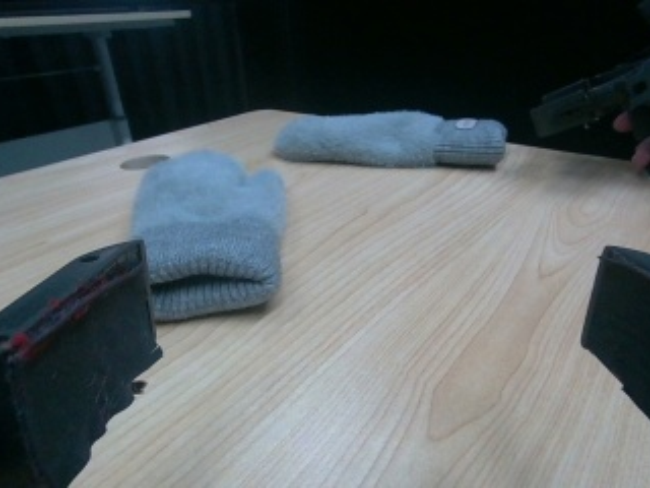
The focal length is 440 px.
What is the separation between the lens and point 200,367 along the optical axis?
0.625 ft

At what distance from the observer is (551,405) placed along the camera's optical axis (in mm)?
164

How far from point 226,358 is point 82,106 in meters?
1.206

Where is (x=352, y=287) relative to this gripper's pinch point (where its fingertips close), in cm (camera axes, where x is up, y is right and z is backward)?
(-1.6, 0.5, -12.6)

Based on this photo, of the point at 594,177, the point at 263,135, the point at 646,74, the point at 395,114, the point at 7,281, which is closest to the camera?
the point at 7,281

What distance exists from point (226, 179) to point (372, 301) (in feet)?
0.480

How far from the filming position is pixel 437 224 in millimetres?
301

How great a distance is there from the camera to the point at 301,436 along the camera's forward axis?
157mm

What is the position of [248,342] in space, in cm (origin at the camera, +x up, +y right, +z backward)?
(-4.5, -3.5, -20.3)

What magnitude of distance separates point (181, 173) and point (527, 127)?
19.32 inches

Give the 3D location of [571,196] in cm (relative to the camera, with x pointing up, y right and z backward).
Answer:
(3.6, 18.8, -33.4)

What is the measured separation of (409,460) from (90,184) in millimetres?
383

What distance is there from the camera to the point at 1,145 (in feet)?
3.521

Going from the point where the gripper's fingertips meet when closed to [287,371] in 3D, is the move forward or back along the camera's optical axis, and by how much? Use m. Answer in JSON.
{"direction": "forward", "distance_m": 0.073}

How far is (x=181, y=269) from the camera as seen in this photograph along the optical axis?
0.680ft

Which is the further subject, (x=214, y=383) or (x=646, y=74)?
(x=646, y=74)

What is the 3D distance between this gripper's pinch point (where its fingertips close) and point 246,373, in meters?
0.096

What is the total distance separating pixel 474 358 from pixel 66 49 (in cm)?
126.5

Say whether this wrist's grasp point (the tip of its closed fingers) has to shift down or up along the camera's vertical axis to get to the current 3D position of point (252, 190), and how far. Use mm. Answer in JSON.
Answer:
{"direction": "up", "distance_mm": 45}

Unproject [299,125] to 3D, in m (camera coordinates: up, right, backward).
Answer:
(0.118, -0.025, -0.438)

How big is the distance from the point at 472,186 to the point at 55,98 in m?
1.151

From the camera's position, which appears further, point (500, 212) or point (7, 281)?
point (500, 212)

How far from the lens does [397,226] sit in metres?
0.301

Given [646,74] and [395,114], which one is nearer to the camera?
[646,74]

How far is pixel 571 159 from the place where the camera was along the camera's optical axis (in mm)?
411

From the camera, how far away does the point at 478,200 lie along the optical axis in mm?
335

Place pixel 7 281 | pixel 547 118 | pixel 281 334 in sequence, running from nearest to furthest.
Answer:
1. pixel 281 334
2. pixel 7 281
3. pixel 547 118
